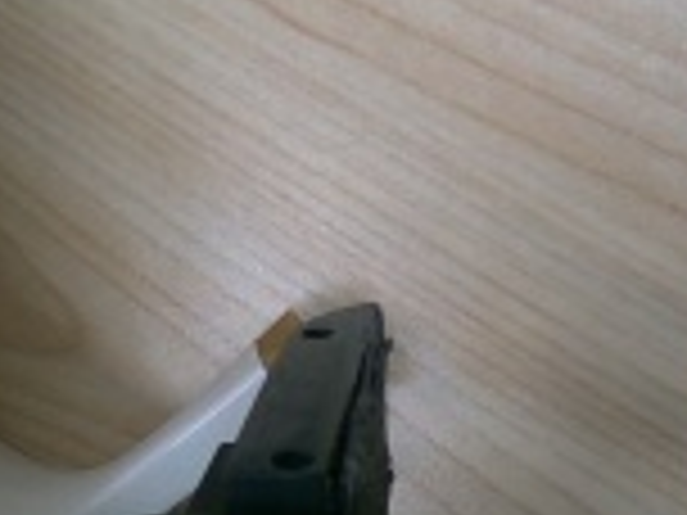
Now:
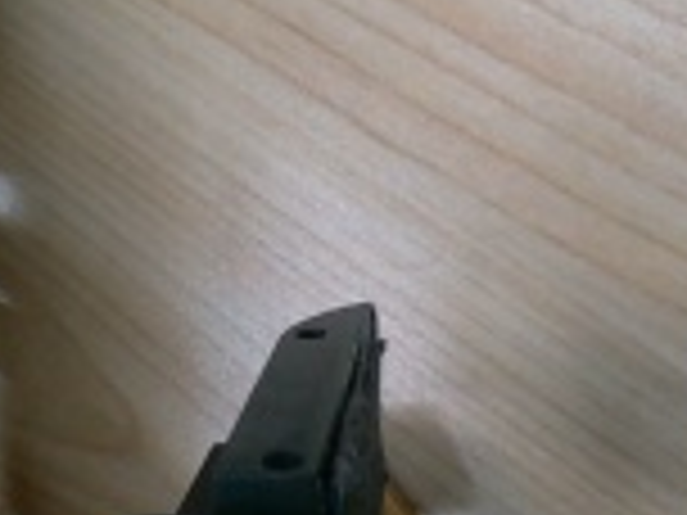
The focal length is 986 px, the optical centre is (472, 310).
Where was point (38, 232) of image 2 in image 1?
out of view
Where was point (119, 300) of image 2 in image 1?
[55, 201]
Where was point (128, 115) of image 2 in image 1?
[54, 18]
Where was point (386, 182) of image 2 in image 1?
[306, 68]
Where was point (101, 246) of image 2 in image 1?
[34, 149]
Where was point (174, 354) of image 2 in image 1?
[110, 251]
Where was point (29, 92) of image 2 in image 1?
out of view
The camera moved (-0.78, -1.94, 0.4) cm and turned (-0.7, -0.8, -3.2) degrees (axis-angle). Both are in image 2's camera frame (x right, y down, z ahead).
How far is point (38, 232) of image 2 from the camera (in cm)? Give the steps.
Same point in image 1: out of view, so can't triangulate
Estimated depth ≈ 14.0 cm
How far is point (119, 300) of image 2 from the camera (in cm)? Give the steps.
Same point in image 1: (55, 201)
Lens distortion: small
With the camera's turn undone = (55, 201) rotated by (0.7, 0.8, 3.2) degrees = (78, 167)
Parallax in y = 167 - 300 = -133 px
Pixels from centre = 167 - 310 = -143 px
Depth = (focal length × move down - pixels from centre × move ahead) / parallax = (986 × (-1.94) - (-143) × 0.4) / (-133) = (-1912.84 - (-57.2)) / (-133) = -1855.64 / (-133) = 14.0 cm
